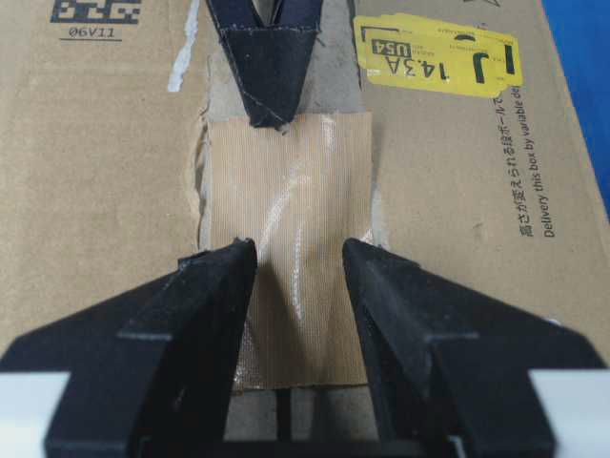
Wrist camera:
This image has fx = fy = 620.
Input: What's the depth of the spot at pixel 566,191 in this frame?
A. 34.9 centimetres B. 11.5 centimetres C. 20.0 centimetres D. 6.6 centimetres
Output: C
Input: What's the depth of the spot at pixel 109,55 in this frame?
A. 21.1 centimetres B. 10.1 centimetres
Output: A
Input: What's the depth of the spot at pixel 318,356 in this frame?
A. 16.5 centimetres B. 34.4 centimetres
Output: A
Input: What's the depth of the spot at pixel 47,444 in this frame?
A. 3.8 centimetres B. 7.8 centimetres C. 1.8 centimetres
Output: B
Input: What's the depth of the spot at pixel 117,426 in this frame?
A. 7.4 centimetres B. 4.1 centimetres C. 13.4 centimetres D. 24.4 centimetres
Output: A
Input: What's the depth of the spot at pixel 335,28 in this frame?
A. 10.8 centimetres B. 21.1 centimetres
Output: B
